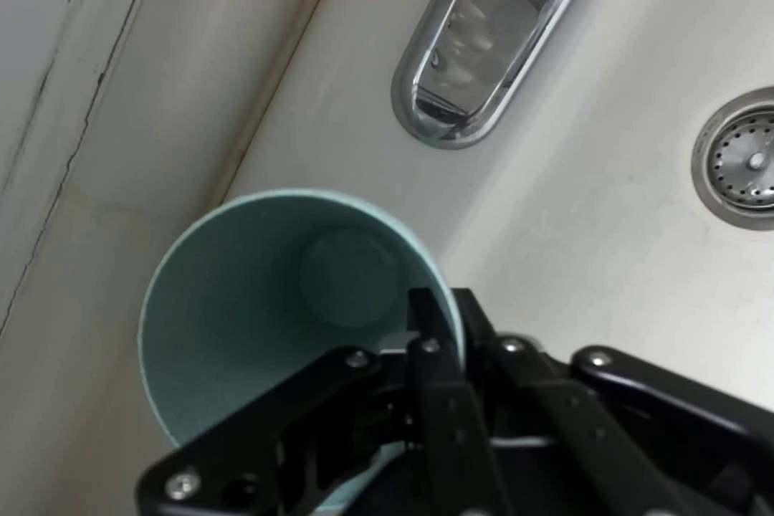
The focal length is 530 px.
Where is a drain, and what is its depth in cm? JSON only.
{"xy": [747, 173], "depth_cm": 43.5}
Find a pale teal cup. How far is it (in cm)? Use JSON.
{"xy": [284, 278], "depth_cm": 25.2}
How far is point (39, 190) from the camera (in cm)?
21.4
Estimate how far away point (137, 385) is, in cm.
32.3
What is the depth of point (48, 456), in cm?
30.5
